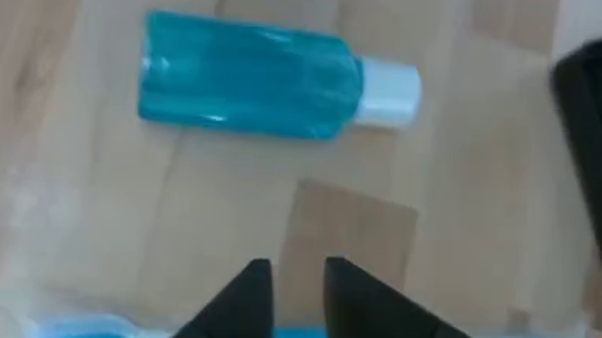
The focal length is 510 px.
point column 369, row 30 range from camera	0.195m
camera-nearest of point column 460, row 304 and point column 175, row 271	point column 175, row 271
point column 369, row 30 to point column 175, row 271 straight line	0.113m
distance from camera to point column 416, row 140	0.193m
